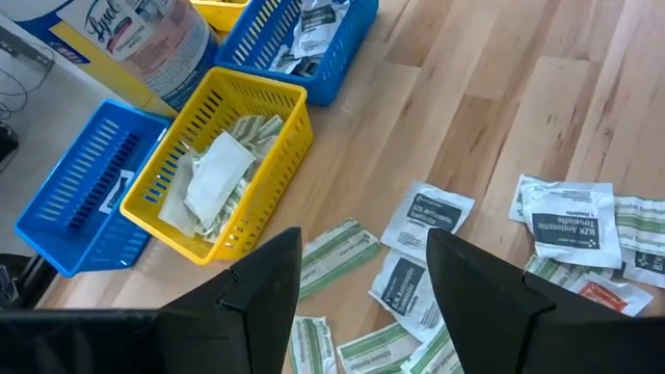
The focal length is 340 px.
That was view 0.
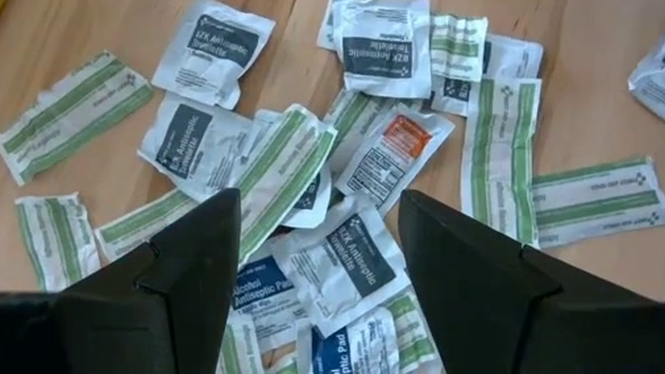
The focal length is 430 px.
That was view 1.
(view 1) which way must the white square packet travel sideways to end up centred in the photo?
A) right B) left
A)
